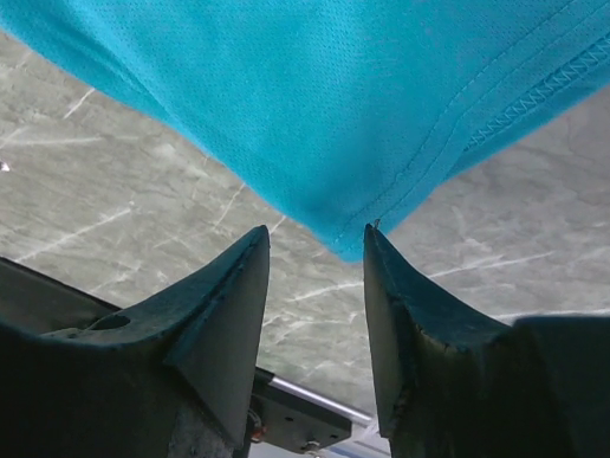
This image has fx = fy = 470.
To be in line with the cloth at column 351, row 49, the fingertips should slide 1 cm right.
